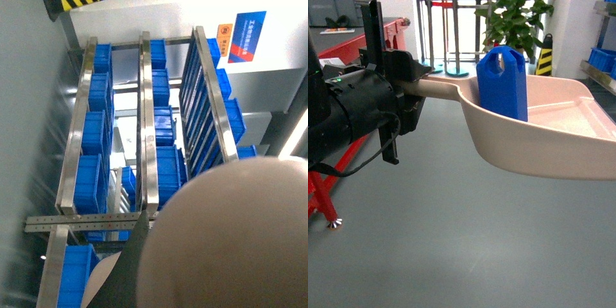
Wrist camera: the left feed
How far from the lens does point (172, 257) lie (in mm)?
70

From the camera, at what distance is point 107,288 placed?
0.079 metres

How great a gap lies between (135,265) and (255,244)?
0.041m

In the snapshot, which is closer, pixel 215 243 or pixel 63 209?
pixel 215 243

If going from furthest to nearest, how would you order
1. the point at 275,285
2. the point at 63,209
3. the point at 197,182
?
the point at 63,209 → the point at 197,182 → the point at 275,285

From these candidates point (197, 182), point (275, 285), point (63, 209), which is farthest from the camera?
point (63, 209)

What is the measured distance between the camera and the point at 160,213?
0.292 ft

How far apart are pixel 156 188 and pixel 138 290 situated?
160.5 centimetres

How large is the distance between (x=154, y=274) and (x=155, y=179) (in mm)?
1640

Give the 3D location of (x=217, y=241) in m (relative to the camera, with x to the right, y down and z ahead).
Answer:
(0.016, 0.022, 0.065)

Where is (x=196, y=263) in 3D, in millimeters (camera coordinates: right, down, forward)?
(11, 28, 64)

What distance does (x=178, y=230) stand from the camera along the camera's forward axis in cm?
7.3

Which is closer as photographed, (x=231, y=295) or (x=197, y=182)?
(x=231, y=295)

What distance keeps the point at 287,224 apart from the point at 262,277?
14 millimetres

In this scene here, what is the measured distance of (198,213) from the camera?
7.2 cm

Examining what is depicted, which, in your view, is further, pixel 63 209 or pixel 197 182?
pixel 63 209

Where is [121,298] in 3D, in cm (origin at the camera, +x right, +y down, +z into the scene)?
(-1.0, 4.3, 7.5)

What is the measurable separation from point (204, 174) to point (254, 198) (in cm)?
2.0

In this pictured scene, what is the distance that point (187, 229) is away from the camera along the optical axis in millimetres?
71

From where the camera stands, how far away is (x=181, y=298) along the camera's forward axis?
0.064m

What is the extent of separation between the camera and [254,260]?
2.38 inches

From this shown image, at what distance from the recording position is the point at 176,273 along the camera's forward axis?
67mm
